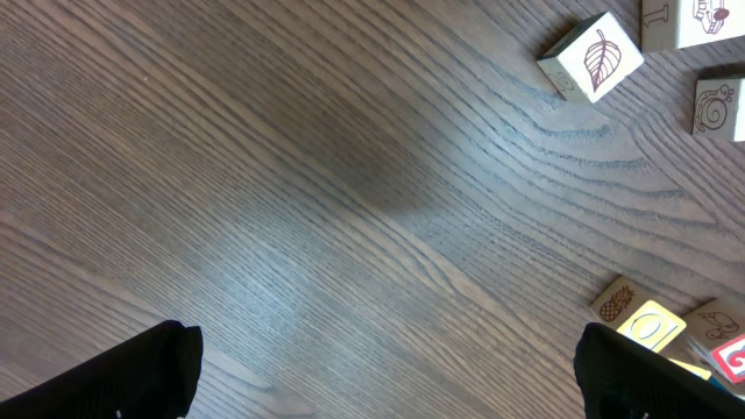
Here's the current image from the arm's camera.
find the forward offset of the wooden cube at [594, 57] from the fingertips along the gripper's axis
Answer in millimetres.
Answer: 120mm.
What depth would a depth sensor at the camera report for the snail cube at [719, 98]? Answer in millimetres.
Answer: 189mm.
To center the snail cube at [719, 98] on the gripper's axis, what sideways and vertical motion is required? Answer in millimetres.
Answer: Right 175mm, then up 40mm.
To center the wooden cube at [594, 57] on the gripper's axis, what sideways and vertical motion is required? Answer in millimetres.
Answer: Right 105mm, then up 59mm.
